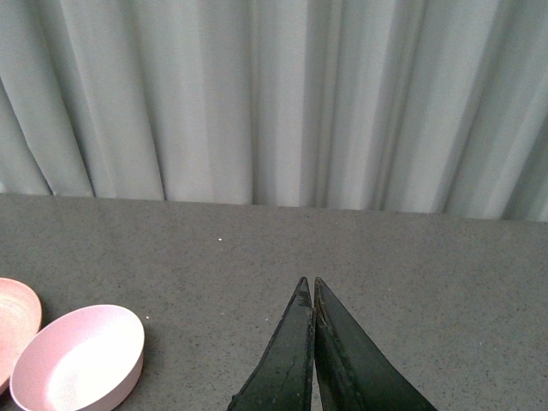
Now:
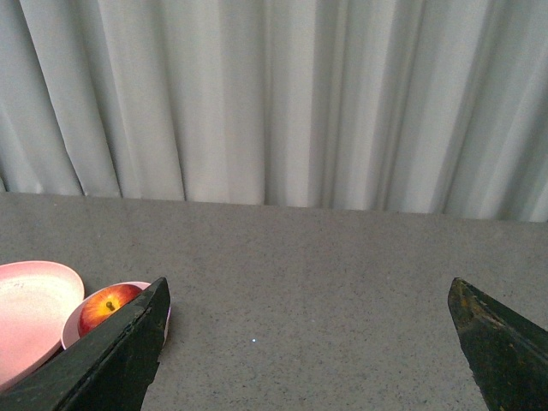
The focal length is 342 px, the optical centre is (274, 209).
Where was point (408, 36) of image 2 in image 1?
[413, 16]
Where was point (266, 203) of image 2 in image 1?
[254, 202]
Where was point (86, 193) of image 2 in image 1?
[54, 193]
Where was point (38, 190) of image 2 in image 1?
[1, 189]
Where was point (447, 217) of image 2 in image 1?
[450, 217]
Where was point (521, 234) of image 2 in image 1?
[529, 236]
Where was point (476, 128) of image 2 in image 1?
[483, 121]
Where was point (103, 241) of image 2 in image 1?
[70, 249]
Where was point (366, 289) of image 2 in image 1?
[365, 304]
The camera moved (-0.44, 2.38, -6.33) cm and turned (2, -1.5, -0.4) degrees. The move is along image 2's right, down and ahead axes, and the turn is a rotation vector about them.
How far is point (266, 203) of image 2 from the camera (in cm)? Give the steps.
Match in image 1: (254, 202)
Lens distortion: small
With the camera's turn undone = (254, 202) rotated by (-2, 1.5, 0.4) degrees = (263, 214)
Shift in y = 214 − 203 = 11 px
Pixels from centre = 214 − 209 = 5 px
Depth = (focal length × move down − pixels from centre × move ahead) ÷ shift = (342 × 2.38 − 5 × (-6.33)) ÷ 11 = (813.96 − (-31.65)) ÷ 11 = 845.61 ÷ 11 = 76.9 cm
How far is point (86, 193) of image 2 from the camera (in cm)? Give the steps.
Match in image 1: (54, 193)
Lens distortion: small
With the camera's turn undone = (54, 193) rotated by (-2, 1.5, 0.4) degrees = (67, 204)
Shift in x = 67 − 86 = -19 px
Pixels from centre = 67 − 274 = -207 px
Depth = (focal length × move right − pixels from centre × move ahead) ÷ shift = (342 × (-0.44) − (-207) × (-6.33)) ÷ (-19) = (-150.48 − 1310.31) ÷ (-19) = -1460.79 ÷ (-19) = 76.9 cm
